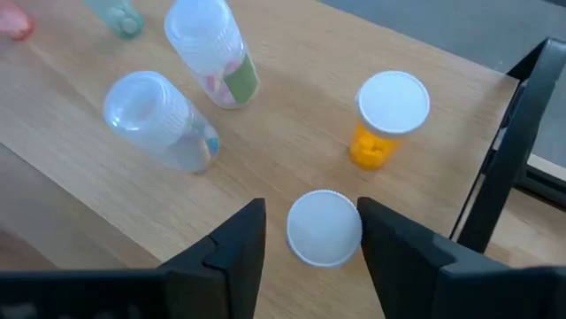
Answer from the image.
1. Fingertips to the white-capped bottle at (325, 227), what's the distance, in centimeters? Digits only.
1.5
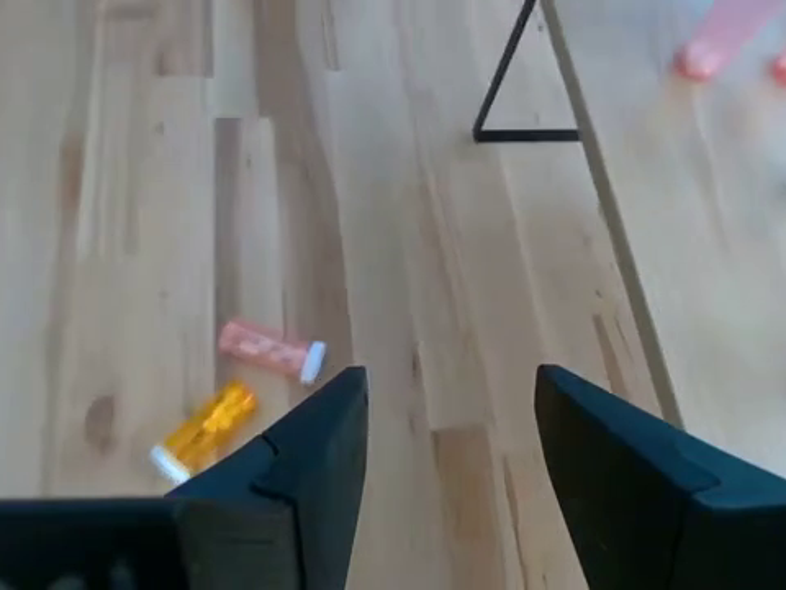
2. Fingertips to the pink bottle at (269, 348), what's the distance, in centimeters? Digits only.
25.1
